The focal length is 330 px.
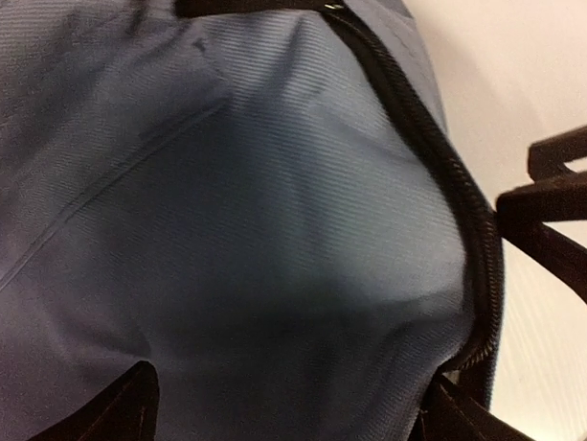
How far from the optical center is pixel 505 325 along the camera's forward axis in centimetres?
14.4

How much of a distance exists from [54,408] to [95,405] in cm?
10.0

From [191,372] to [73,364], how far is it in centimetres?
5.9

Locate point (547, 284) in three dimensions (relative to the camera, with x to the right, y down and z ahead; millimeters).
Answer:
(145, 37, 145)

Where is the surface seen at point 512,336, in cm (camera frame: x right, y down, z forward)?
(12.0, 6.3, 14.4)

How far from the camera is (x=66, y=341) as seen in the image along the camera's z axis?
0.114m

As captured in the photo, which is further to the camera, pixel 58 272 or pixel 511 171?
pixel 511 171

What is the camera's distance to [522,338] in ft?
0.471

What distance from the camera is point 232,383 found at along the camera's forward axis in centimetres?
11.9

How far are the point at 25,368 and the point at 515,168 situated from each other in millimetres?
277

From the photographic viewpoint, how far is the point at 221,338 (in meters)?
0.119

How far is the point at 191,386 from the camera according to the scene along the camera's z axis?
11.8 centimetres

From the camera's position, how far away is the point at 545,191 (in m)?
0.070

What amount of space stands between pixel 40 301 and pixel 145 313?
5.7 cm

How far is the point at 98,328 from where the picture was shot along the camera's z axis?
0.114 meters

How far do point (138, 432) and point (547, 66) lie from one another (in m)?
0.276

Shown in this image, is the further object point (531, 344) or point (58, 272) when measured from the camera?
point (531, 344)

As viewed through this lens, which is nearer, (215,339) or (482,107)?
(215,339)

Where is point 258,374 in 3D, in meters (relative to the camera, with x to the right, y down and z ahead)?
(-0.014, 0.061, 0.119)

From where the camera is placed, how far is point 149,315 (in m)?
0.116

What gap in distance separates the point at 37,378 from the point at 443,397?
174 mm
